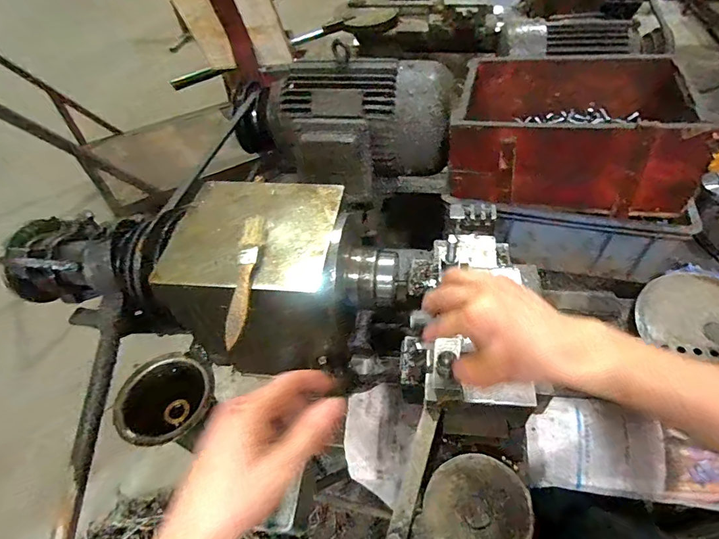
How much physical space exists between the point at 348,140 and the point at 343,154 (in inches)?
0.89

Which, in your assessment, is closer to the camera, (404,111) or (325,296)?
(325,296)

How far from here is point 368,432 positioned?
0.602m

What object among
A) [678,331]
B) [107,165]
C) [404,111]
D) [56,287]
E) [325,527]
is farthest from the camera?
[107,165]

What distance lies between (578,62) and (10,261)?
0.896m

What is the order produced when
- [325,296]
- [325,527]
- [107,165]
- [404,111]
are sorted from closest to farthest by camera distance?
[325,296]
[404,111]
[325,527]
[107,165]

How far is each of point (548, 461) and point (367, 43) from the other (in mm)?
1212

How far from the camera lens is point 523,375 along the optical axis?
287 mm

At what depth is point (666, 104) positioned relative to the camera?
26.42 inches

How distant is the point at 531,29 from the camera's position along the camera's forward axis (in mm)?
832

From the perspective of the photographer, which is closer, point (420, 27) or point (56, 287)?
point (56, 287)

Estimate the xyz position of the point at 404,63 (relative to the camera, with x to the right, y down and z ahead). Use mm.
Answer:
(76, -346, 688)

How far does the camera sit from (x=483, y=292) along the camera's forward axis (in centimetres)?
30.2

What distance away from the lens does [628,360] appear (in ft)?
0.911

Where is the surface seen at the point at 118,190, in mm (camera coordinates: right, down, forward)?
(-1001, -329, 1828)

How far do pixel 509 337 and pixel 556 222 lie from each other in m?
0.452

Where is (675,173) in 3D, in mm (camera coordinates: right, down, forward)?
(451, -138, 549)

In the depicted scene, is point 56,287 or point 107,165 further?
point 107,165

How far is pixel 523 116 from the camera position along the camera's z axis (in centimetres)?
78.0

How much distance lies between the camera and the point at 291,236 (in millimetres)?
453

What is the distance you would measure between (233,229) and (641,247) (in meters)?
0.626

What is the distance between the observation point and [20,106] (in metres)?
1.911

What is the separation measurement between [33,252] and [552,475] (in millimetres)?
700
